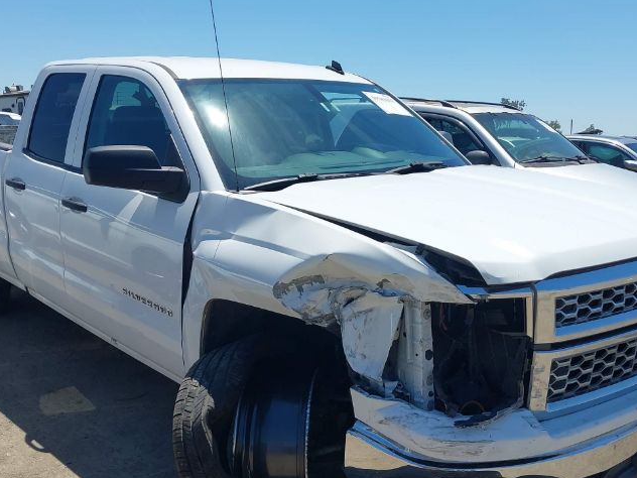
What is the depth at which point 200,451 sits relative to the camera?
2.78 meters

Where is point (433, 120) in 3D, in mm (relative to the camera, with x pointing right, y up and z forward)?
(1292, 1324, 8147)

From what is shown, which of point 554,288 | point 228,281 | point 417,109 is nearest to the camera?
point 554,288

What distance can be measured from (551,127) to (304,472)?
6923 mm

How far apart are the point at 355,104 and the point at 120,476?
2.37 m

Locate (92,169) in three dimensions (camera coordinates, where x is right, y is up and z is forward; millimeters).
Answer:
(-959, 292, 3091)

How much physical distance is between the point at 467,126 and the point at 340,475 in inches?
218

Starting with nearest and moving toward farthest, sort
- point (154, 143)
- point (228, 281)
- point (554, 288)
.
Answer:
point (554, 288)
point (228, 281)
point (154, 143)

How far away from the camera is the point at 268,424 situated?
2.80 metres

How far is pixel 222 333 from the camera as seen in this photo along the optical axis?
3.21m

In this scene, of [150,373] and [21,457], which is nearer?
[21,457]

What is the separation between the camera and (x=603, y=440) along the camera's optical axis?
2434 mm

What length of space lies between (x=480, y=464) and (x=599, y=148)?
31.7ft

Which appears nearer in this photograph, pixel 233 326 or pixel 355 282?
pixel 355 282

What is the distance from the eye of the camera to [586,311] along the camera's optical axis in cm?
243

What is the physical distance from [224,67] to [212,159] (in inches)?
37.4

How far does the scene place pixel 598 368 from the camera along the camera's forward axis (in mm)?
2551

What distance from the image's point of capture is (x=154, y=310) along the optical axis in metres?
3.43

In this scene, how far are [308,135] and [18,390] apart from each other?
8.37 ft

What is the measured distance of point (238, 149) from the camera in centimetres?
336

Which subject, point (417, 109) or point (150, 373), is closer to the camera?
point (150, 373)

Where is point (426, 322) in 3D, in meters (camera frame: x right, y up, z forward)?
(0.35, -0.27, 2.35)

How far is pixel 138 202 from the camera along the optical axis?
3515 millimetres
